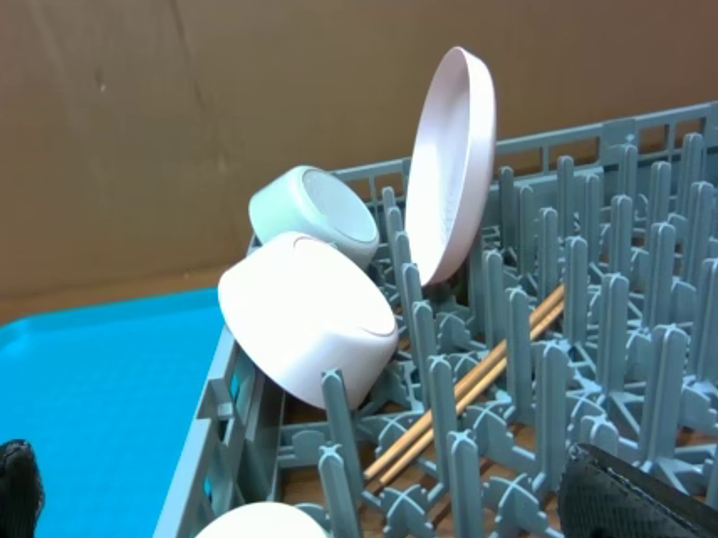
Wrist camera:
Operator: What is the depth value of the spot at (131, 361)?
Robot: Approx. 0.476 m
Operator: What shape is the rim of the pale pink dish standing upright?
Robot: Round
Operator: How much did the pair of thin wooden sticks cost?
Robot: Can't tell from the photo
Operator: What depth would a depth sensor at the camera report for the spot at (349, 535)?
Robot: Approx. 0.235 m
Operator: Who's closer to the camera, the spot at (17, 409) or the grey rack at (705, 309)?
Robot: The grey rack
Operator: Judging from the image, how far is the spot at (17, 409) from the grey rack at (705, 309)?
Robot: Approx. 0.503 m
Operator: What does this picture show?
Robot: A grey plastic dish rack holds white and pale dishes and a pair of thin wooden sticks, with a bright blue surface to its left and a brown wall behind.
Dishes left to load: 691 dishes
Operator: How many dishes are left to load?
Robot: 691 dishes
